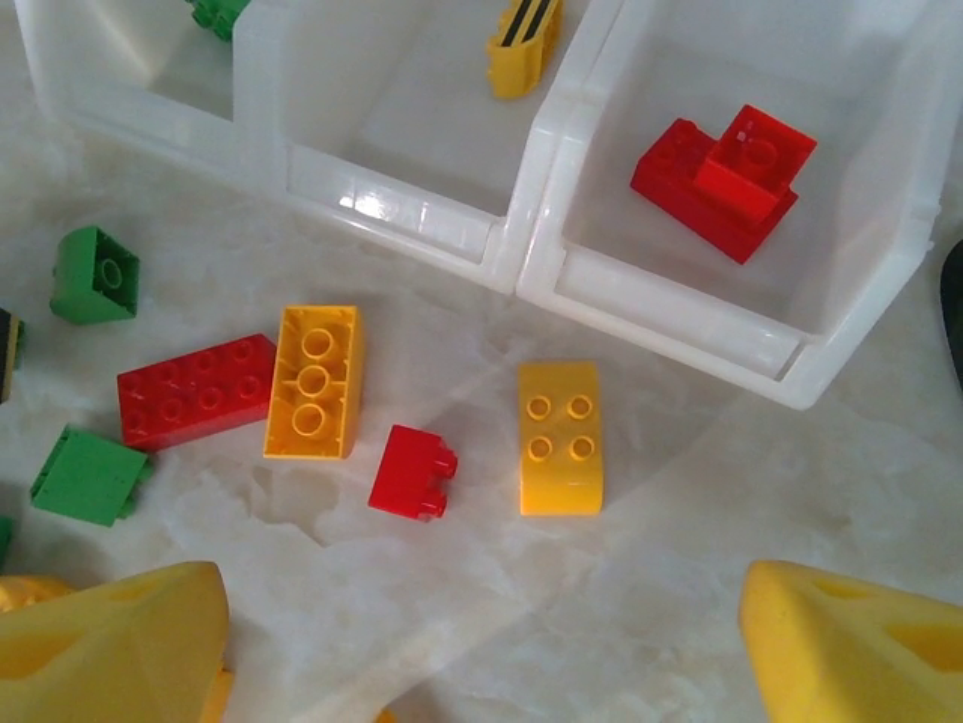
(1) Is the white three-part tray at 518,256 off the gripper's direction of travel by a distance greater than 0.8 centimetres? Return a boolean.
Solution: True
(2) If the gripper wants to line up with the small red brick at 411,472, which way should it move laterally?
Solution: left
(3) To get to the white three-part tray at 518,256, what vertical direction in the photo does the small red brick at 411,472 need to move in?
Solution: up
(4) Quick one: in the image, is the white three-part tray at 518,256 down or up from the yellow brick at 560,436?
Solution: up
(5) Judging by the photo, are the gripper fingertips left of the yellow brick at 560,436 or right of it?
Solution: left
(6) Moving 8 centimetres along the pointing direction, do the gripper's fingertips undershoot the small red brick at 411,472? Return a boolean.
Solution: True
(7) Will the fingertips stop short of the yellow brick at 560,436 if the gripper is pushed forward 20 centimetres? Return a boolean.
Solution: False
